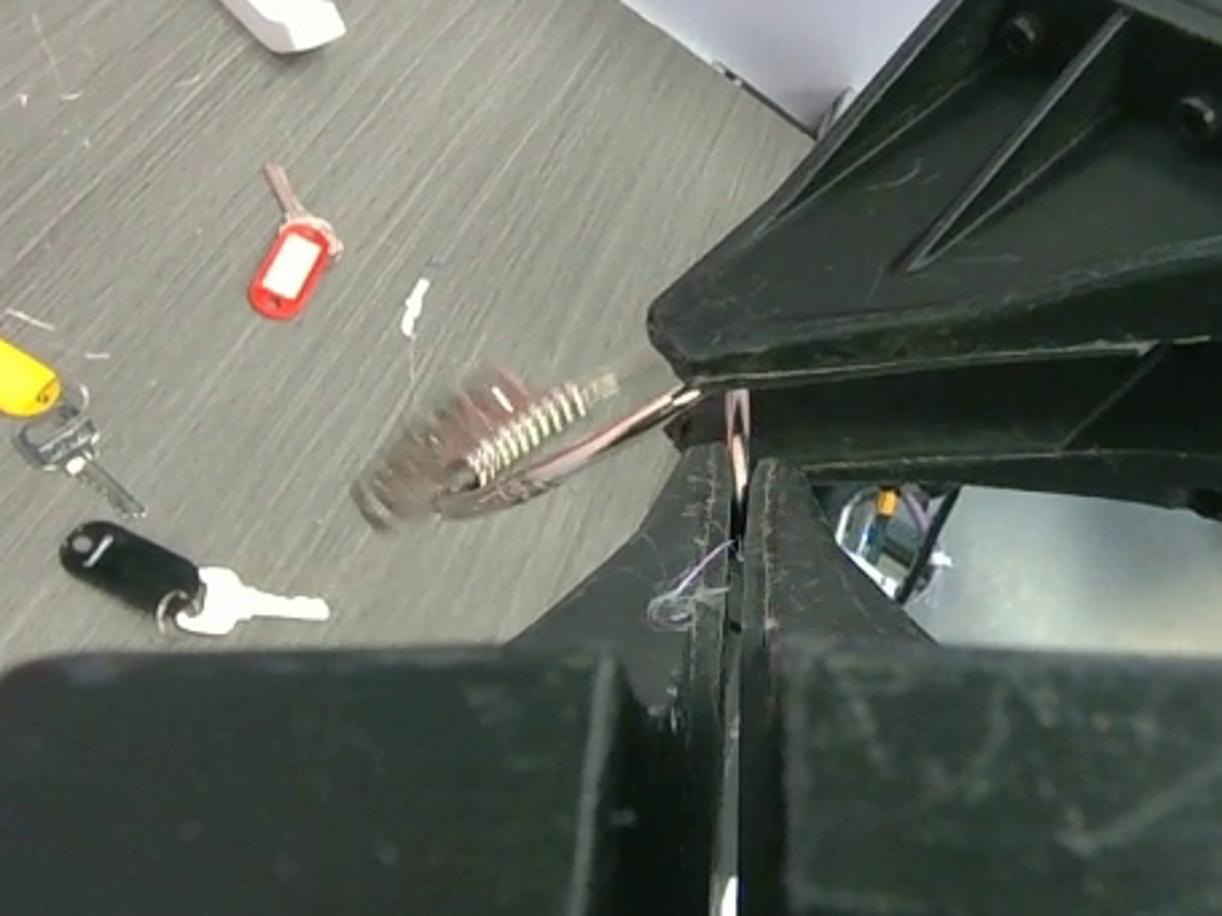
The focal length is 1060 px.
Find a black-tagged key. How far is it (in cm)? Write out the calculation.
Location: (122, 565)
Edge pixels: (69, 537), (201, 603)
Apparent size = sqrt((201 - 69)^2 + (603 - 537)^2) = 148 px
Real size: about 5.1 cm
Depth = focal length * real size / apparent size = 1060 * 5.1 / 148 = 36.5 cm
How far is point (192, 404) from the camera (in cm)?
41.8
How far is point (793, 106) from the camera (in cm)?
75.1
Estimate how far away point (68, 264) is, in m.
0.42
